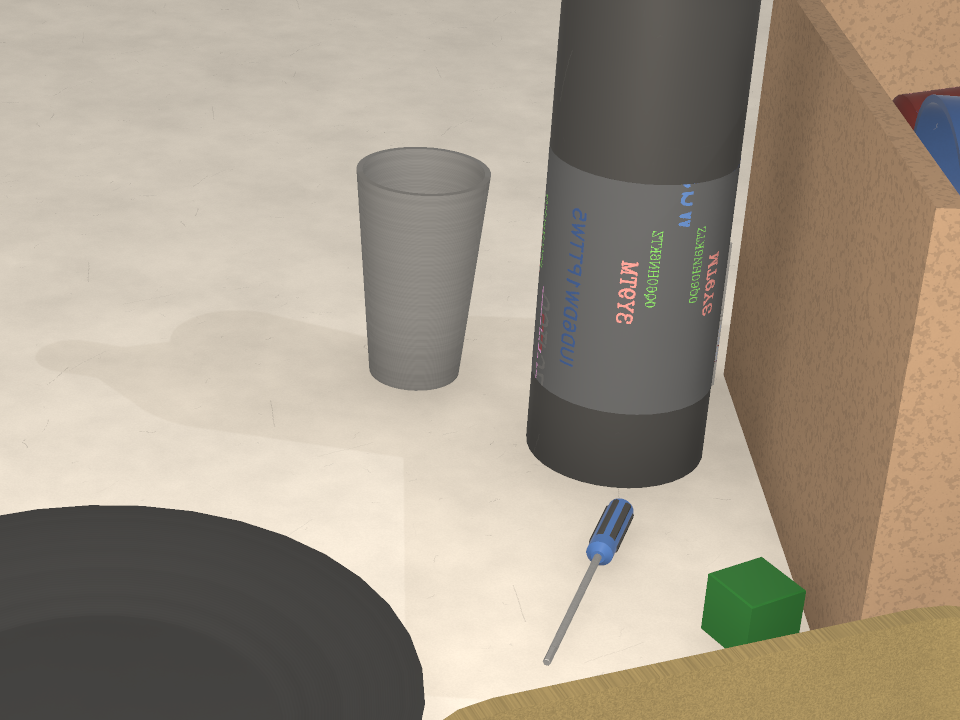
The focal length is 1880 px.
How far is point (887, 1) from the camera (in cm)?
90.7
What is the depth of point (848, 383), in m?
0.750
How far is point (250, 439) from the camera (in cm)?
91.6
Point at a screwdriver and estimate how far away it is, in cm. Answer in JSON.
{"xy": [598, 555], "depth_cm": 82.7}
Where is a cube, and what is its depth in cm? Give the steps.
Position in the image: (751, 604)
Edge pixels: (703, 611), (804, 589)
Size in pixels = sqrt((804 - 703)^2 + (611 - 589)^2) = 103 px
Physical size ≈ 4.3 cm
Distance = focal length * physical size / size in pixels = 1880 * 4.3 / 103 = 78.5 cm
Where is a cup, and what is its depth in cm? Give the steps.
Position in the image: (419, 260)
Edge pixels: (423, 147), (423, 390)
Size in pixels = 390 - 147 = 243 px
Physical size ≈ 12.5 cm
Distance = focal length * physical size / size in pixels = 1880 * 12.5 / 243 = 96.7 cm
